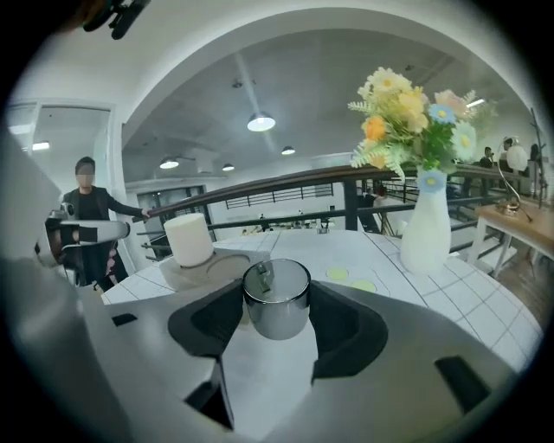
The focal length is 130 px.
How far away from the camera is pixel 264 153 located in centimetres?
520.4

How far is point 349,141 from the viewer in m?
4.251

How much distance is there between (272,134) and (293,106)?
1508mm

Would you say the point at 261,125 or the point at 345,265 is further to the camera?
the point at 261,125

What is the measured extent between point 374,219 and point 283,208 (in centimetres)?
373.8

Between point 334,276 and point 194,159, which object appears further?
point 194,159

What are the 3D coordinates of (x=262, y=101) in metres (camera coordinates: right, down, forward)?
(-0.377, -2.970, 2.667)

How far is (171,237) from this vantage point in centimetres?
20.0

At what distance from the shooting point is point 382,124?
0.408ft

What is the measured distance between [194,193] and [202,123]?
3.512m

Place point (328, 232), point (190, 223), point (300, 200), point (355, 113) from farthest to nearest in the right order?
point (300, 200), point (355, 113), point (328, 232), point (190, 223)

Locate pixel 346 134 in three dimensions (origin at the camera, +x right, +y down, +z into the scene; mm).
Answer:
(2573, -3137, 4071)

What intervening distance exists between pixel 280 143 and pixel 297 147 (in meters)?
0.711

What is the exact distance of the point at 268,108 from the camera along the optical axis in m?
2.989

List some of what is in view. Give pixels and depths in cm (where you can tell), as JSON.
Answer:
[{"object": "person", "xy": [87, 213]}, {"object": "small shiny metal cylinder", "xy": [278, 303]}, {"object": "cup", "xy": [187, 239], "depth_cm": 20.6}]

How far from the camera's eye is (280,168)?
5.508 m

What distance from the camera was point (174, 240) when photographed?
0.661 feet

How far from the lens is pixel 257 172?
568.8 cm
